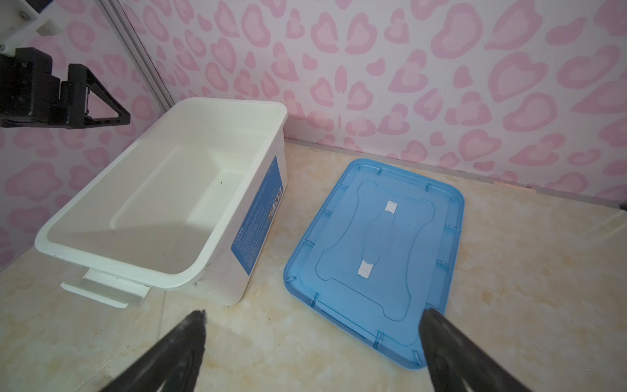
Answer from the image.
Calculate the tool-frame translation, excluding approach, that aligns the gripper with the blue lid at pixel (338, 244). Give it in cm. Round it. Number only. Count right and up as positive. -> (5, -17)
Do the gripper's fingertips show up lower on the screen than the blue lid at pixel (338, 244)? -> yes
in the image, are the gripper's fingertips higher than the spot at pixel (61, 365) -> yes
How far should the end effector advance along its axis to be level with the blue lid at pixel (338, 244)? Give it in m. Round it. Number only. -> 0.26
